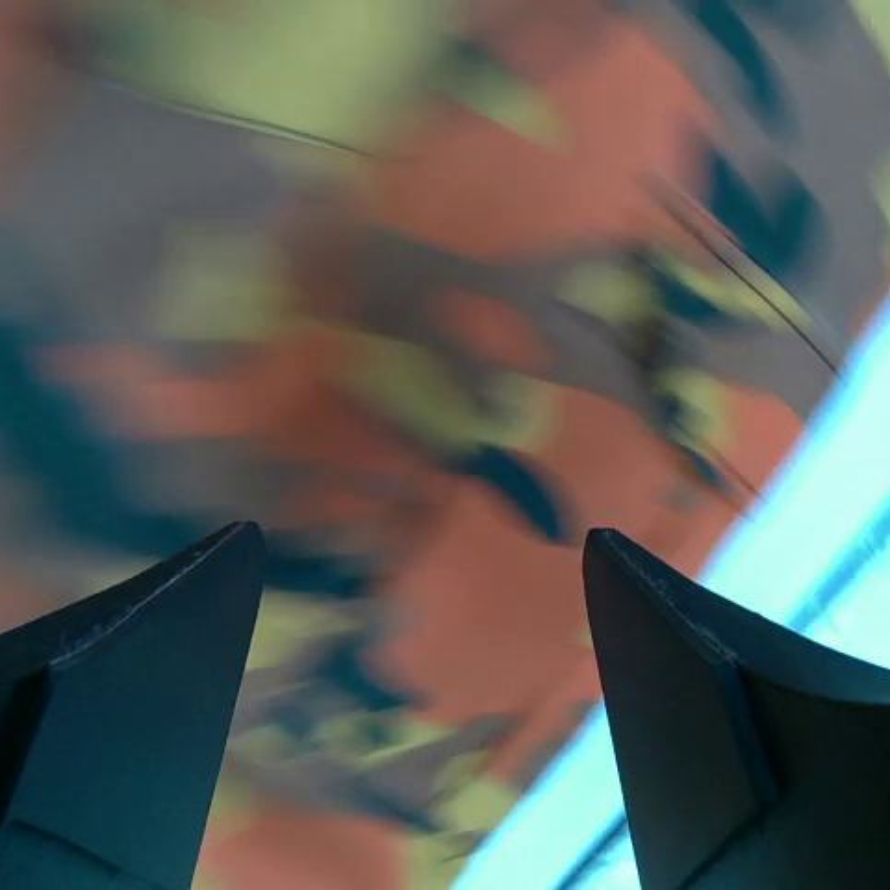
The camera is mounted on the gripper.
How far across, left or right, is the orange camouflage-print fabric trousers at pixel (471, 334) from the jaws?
1.1 cm to the right
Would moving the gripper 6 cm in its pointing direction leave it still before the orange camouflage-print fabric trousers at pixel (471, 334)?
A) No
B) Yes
B
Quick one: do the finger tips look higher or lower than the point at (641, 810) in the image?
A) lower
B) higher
B
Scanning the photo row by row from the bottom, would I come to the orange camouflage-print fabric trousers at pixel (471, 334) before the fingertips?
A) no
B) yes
A
